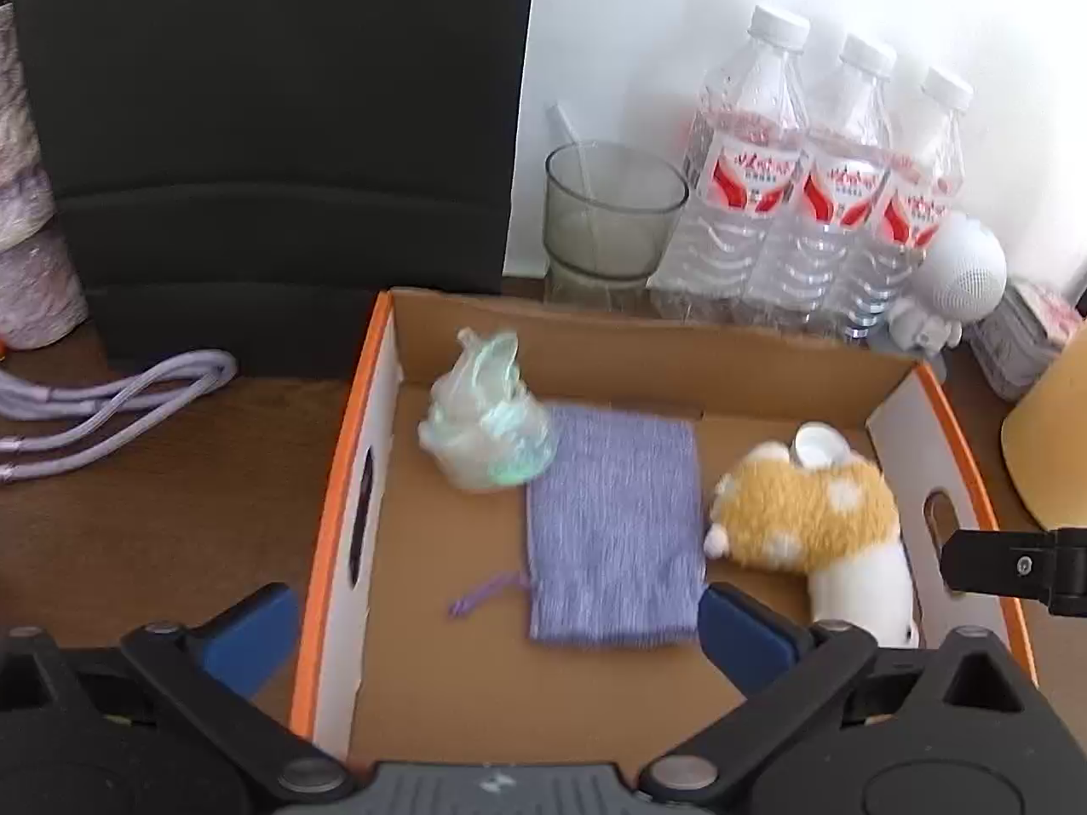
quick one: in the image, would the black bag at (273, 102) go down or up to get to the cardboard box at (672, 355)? down
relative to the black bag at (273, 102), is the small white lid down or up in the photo down
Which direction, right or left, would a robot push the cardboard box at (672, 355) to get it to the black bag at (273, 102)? left
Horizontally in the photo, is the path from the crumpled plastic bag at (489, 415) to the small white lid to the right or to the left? right
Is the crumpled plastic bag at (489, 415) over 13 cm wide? No.
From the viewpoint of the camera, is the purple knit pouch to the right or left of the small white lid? left
